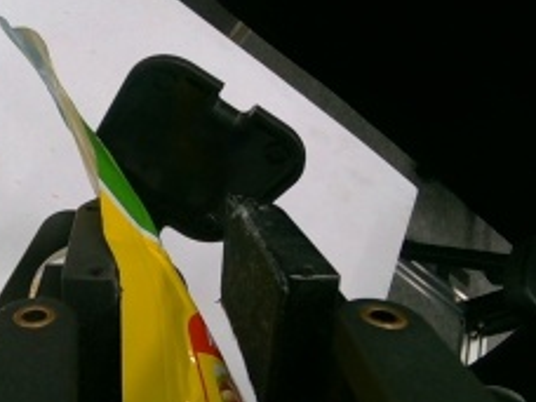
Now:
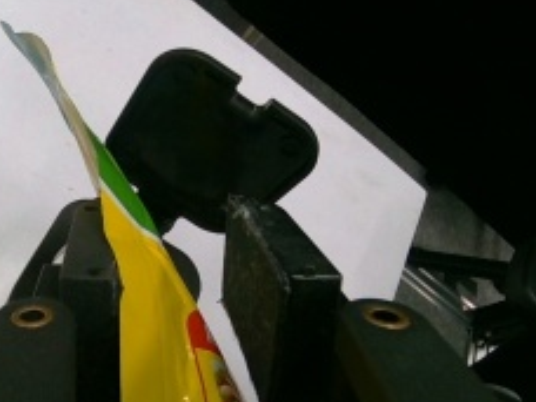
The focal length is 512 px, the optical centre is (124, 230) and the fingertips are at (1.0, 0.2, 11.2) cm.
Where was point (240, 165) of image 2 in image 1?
[226, 172]
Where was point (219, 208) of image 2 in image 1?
[205, 215]
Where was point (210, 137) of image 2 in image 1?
[193, 145]
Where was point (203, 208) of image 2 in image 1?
[189, 215]
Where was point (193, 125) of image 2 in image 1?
[176, 134]
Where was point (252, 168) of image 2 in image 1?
[238, 175]
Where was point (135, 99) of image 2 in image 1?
[116, 107]
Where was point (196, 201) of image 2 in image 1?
[182, 208]
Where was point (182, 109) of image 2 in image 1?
[163, 117]
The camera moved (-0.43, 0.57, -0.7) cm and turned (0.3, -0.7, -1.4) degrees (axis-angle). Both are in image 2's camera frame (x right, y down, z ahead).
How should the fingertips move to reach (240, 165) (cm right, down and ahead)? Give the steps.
Match in image 1: (226, 172)
Lens distortion: small
Corrected for the turn = (226, 172) rotated by (-0.3, 0.7, 1.4) degrees = (234, 177)
Shift in y = 177 − 165 = 12 px
Pixels from centre = 177 − 230 = -53 px
Depth = (focal length × move down − pixels from centre × move ahead) ÷ shift = (512 × 0.57 − (-53) × (-0.7)) ÷ 12 = (291.84 − 37.1) ÷ 12 = 254.74 ÷ 12 = 21.2 cm
Right of the camera = (x − centre x) × depth ÷ focal length = (240 − 124) × 21.2 ÷ 512 = 4.8 cm
Down from the camera = (y − centre y) × depth ÷ focal length = (165 − 230) × 21.2 ÷ 512 = -2.7 cm
From the fingertips = (right, down, depth) − fingertips = (4.8, -2.7, 21.2) − (1.0, 0.2, 11.2) = (3.8, -2.9, 10.0) cm
Between the fingers? no
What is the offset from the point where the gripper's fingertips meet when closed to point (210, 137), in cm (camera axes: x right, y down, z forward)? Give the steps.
Match in image 1: (193, 145)
Lens distortion: small
Corrected for the turn = (193, 145) rotated by (-0.3, 0.7, 1.4) degrees = (201, 149)
Shift in y = 149 − 137 = 12 px
Pixels from centre = 149 − 230 = -81 px
Depth = (focal length × move down − pixels from centre × move ahead) ÷ shift = (512 × 0.57 − (-81) × (-0.7)) ÷ 12 = (291.84 − 56.7) ÷ 12 = 235.14 ÷ 12 = 19.6 cm
Right of the camera = (x − centre x) × depth ÷ focal length = (210 − 124) × 19.6 ÷ 512 = 3.3 cm
Down from the camera = (y − centre y) × depth ÷ focal length = (137 − 230) × 19.6 ÷ 512 = -3.6 cm
From the fingertips = (right, down, depth) − fingertips = (3.3, -3.6, 19.6) − (1.0, 0.2, 11.2) = (2.3, -3.8, 8.4) cm
Between the fingers? no
